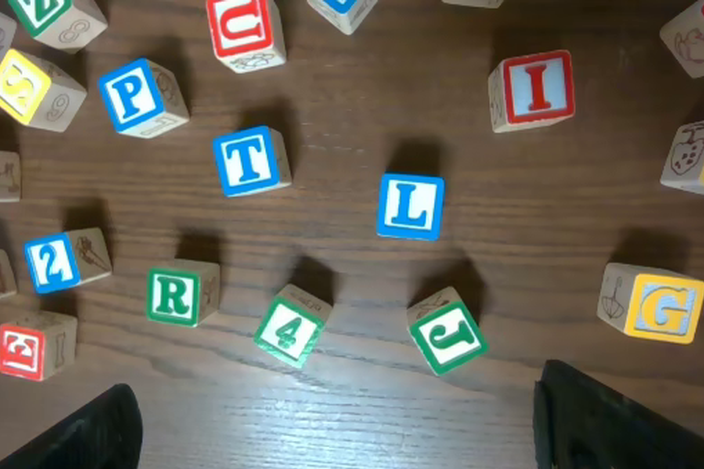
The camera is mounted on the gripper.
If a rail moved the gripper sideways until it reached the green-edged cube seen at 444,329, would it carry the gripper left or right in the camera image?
right
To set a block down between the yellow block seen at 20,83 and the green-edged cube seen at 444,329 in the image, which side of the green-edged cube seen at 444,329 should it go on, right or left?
left
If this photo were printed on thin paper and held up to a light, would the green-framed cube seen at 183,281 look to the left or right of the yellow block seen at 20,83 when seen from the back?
left
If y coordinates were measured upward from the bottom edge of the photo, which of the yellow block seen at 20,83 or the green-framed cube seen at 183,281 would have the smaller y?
the green-framed cube
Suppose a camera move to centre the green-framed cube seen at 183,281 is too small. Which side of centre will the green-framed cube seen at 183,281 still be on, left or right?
left
